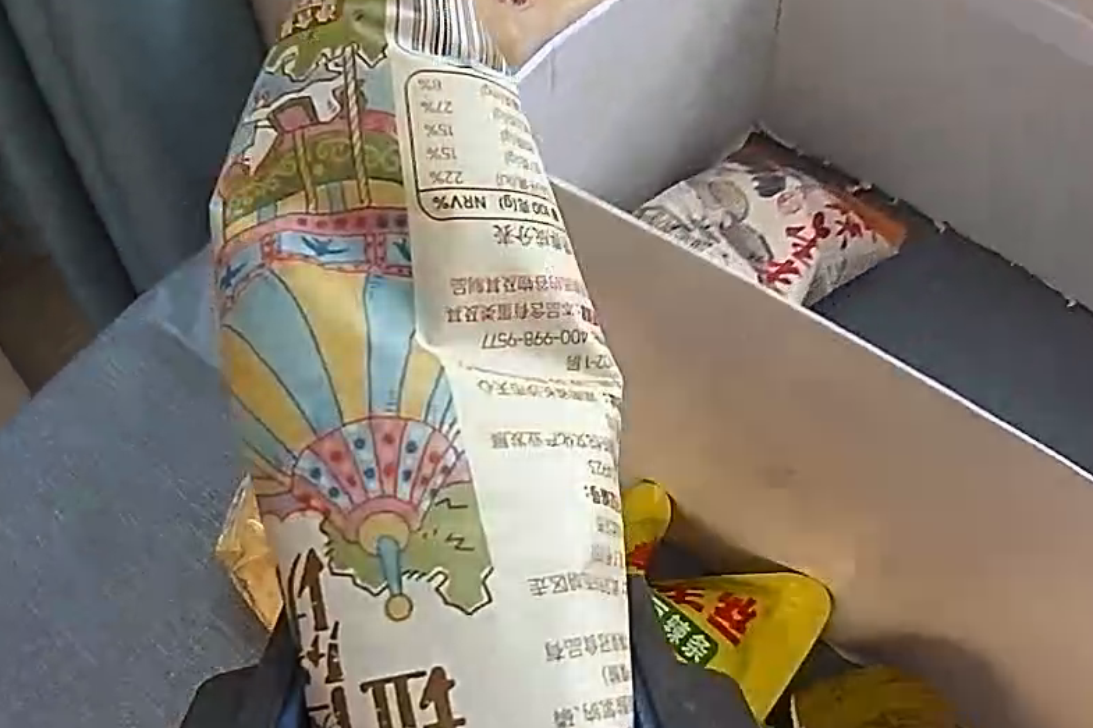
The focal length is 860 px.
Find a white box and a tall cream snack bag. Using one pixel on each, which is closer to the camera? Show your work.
White box: at (1083, 635), depth ~ 15.8 cm
Tall cream snack bag: at (425, 396), depth ~ 9.1 cm
Compare the depths: 9.1 < 15.8
Closer: tall cream snack bag
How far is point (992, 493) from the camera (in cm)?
15.5
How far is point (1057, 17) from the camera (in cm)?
23.5
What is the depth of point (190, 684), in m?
0.241
